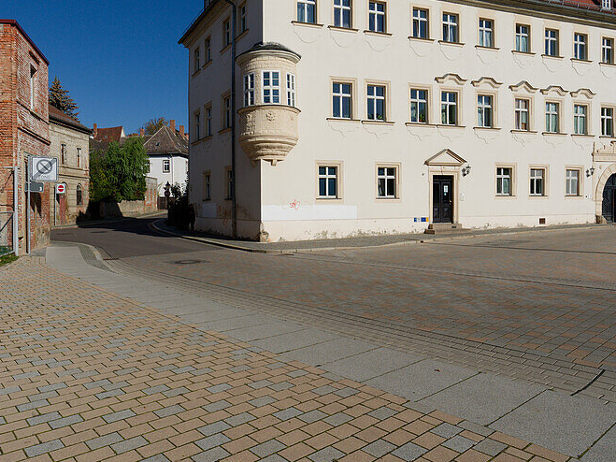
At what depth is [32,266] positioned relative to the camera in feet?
40.7

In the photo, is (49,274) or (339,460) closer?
(339,460)

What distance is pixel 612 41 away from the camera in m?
29.9

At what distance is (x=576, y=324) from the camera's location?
6798mm

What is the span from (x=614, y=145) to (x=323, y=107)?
1974cm

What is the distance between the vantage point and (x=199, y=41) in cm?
2757

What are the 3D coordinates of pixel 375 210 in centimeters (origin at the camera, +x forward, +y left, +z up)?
(2291, -314, 100)

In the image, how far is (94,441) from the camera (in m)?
3.21

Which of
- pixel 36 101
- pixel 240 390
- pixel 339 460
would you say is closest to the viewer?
pixel 339 460

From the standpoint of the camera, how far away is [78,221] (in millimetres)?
40234

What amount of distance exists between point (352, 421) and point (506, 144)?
84.8 ft

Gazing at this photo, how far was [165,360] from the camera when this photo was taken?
4.99 metres

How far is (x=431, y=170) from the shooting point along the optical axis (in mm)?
24303

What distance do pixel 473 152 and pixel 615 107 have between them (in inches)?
453

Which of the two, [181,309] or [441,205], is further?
[441,205]

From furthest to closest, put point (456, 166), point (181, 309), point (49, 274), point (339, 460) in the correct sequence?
1. point (456, 166)
2. point (49, 274)
3. point (181, 309)
4. point (339, 460)

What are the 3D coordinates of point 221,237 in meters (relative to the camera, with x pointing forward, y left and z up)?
(23.66, 4.49, -0.29)

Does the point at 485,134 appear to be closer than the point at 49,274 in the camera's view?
No

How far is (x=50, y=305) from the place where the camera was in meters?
7.58

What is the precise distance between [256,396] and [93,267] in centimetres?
992

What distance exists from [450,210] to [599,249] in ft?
29.8

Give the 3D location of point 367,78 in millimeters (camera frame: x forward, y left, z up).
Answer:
(22509, -2806, 7367)

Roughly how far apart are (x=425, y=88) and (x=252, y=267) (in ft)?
50.8
